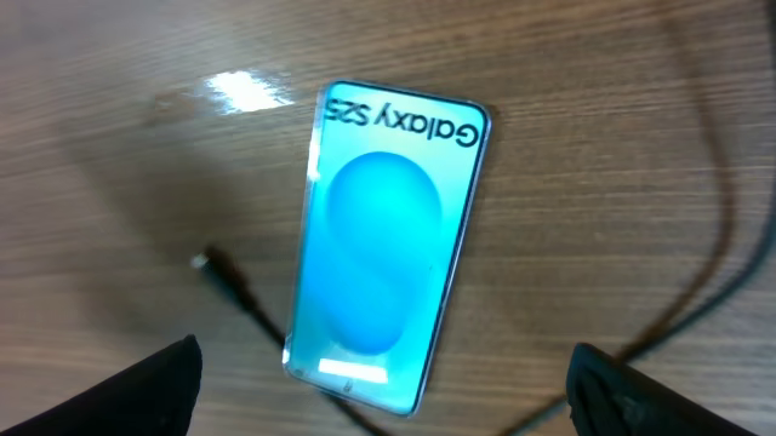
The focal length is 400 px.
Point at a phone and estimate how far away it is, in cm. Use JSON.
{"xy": [400, 138], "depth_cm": 15.5}
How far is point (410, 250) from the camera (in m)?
0.163
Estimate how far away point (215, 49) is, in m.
0.178
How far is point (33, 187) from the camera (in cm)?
23.2
